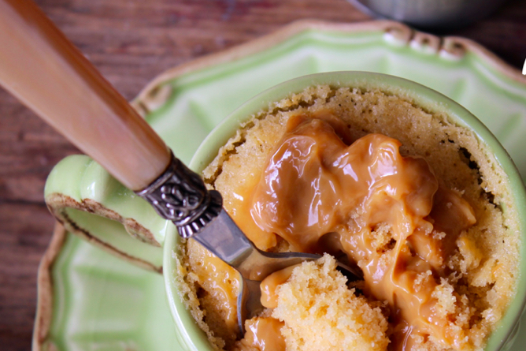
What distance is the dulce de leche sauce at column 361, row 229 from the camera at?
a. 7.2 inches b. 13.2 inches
a
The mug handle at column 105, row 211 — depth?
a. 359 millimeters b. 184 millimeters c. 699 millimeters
b
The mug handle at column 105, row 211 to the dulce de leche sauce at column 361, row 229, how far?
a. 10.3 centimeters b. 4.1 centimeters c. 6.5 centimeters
c
